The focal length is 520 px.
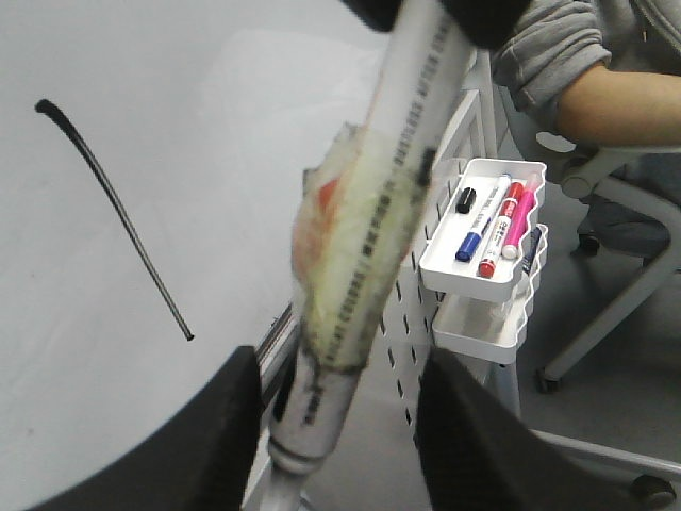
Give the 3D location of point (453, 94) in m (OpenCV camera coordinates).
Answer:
(0.018, -0.023, 0.085)

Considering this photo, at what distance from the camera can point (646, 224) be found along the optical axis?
82.8 cm

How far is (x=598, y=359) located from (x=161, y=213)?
113.0cm

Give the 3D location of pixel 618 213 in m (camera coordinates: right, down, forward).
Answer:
(0.433, -0.032, 0.826)

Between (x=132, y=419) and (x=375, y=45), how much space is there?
0.846 ft

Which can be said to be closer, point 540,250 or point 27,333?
point 27,333

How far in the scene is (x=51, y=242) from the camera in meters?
0.168

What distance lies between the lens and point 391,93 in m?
0.084

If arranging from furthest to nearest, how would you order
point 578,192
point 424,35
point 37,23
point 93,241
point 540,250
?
point 578,192 > point 540,250 > point 93,241 > point 37,23 > point 424,35

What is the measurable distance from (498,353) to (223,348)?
33.9cm

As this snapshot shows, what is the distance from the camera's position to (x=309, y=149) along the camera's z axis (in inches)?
11.26

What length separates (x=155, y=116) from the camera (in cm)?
19.8

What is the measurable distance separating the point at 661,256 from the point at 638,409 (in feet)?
1.113

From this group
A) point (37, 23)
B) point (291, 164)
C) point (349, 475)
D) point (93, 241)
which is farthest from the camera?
point (349, 475)

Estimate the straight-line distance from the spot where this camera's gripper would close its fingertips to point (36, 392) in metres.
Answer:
0.111

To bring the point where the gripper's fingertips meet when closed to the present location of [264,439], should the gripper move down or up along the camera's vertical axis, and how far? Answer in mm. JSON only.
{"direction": "down", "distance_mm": 26}

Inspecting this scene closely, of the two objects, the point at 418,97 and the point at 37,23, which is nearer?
the point at 418,97

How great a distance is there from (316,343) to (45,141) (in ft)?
0.399

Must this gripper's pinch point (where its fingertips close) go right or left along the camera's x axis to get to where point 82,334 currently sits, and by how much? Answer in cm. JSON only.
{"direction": "left", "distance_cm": 8.8}

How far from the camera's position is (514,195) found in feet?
1.808

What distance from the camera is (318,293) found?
0.091 metres

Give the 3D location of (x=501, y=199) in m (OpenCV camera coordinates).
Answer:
(0.168, -0.036, 0.551)

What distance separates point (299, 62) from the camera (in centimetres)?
27.1

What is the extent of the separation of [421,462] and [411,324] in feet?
1.247

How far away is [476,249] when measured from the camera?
1.658 feet

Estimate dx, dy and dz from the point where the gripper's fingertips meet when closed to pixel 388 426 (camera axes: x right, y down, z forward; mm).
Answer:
(42, 133, 339)

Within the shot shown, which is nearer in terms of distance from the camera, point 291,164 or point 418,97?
point 418,97
